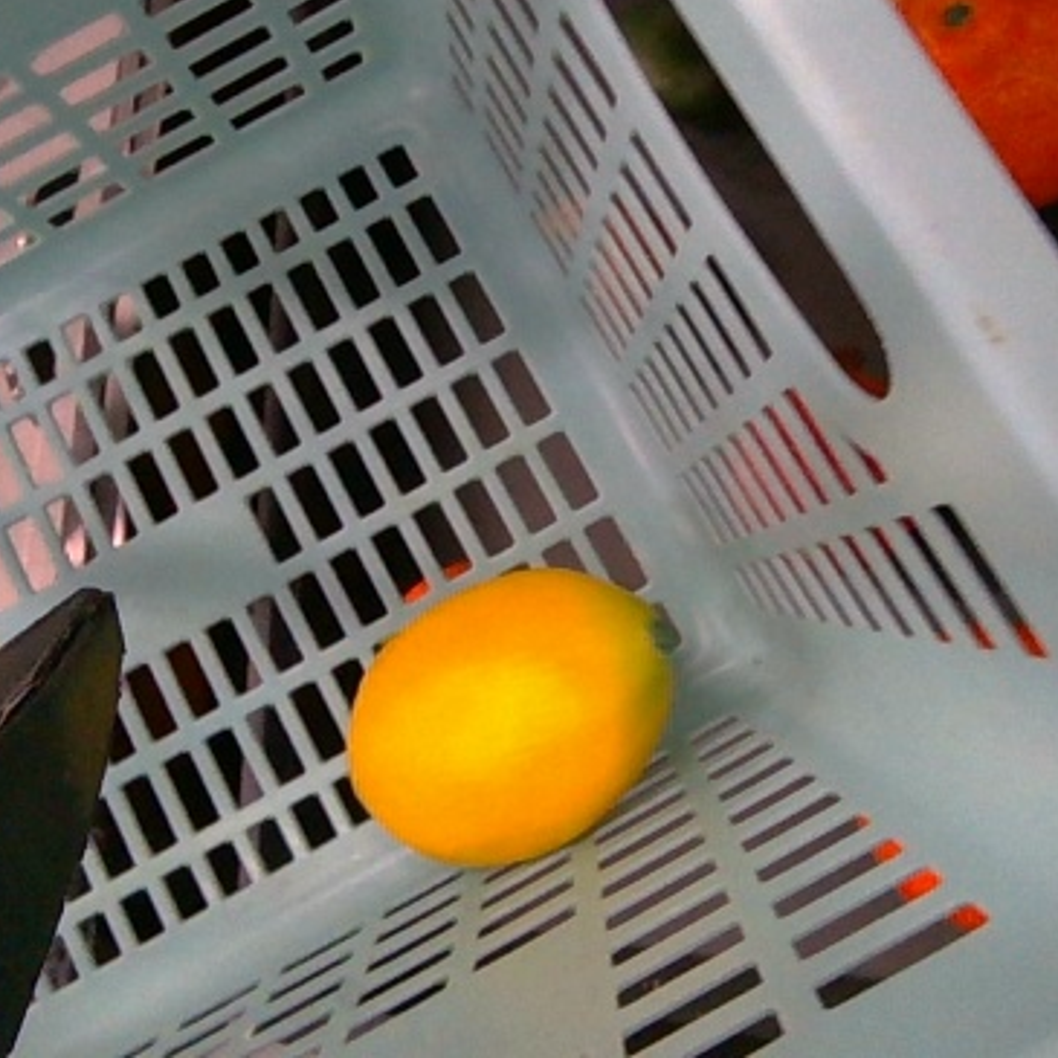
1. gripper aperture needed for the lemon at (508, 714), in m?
0.083 meters
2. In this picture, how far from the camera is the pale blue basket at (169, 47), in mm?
294 millimeters
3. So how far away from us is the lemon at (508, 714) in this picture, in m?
0.268 meters
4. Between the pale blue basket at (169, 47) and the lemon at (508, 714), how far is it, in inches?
7.3 inches
